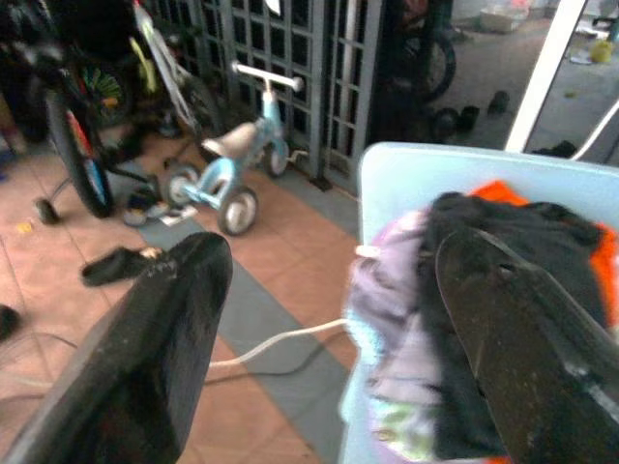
Question: How much distance separates the camera from point [80, 244] in m? Format: JSON
Answer: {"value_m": 1.28}

Question: Next, the distance between point [45, 221] and point [162, 236]. [m] Format: JSON
Answer: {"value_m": 0.40}

Question: I want to know how far point [29, 240] is from the camera. [m] Format: JSON
Answer: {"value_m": 1.29}

